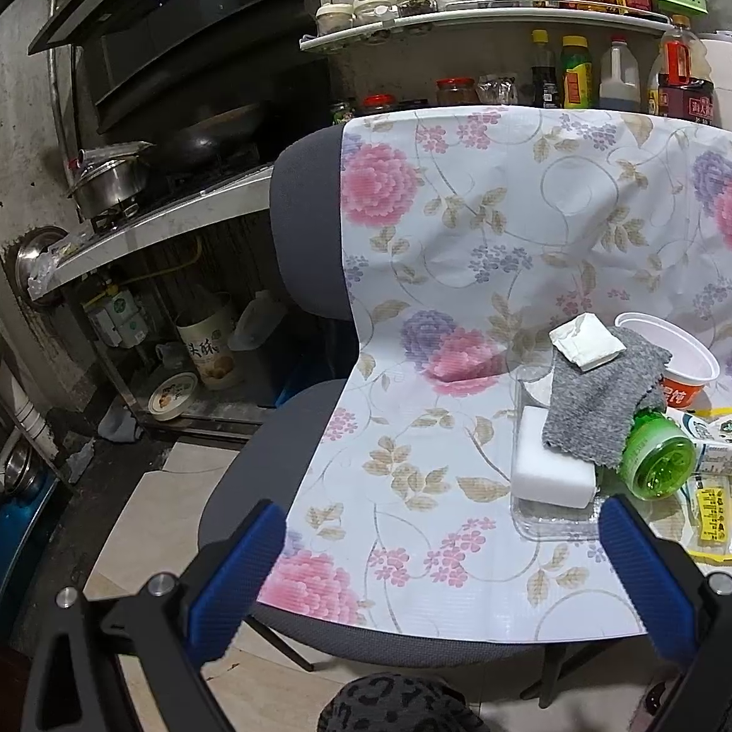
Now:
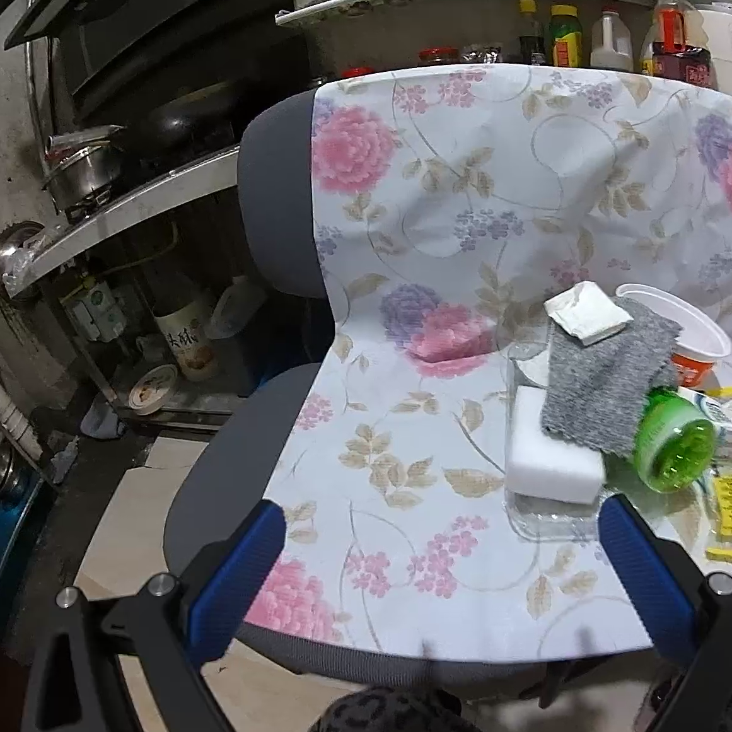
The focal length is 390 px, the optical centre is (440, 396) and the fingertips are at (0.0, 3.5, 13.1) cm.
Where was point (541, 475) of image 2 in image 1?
[542, 483]
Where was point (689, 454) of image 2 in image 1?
[671, 467]
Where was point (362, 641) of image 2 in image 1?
[383, 624]
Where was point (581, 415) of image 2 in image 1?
[577, 432]
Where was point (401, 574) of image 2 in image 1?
[419, 567]
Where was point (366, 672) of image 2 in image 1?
[384, 651]
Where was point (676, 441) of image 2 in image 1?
[658, 455]
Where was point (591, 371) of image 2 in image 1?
[587, 394]
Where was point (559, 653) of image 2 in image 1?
[554, 636]
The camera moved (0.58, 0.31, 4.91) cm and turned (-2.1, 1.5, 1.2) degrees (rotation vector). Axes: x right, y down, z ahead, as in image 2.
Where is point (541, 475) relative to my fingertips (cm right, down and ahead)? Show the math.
In image 1: (542, 483)
Lens distortion: too large to triangulate
Depth by eye ≈ 26.3 cm
Right of the camera ≈ 7.1 cm
Down from the camera ≈ 5.5 cm
Offset = (right, down, depth) - fingertips = (7.1, 5.5, 26.3) - (0.0, 3.5, 13.1) = (7.1, 2.0, 13.2) cm
Between the fingers? no
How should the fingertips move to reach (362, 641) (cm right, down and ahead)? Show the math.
In image 1: (383, 624)
Lens distortion: too large to triangulate
Depth by eye ≈ 23.7 cm
Right of the camera ≈ -5.7 cm
Down from the camera ≈ 17.7 cm
Offset = (right, down, depth) - fingertips = (-5.7, 17.7, 23.7) - (0.0, 3.5, 13.1) = (-5.7, 14.2, 10.6) cm
Between the fingers? no
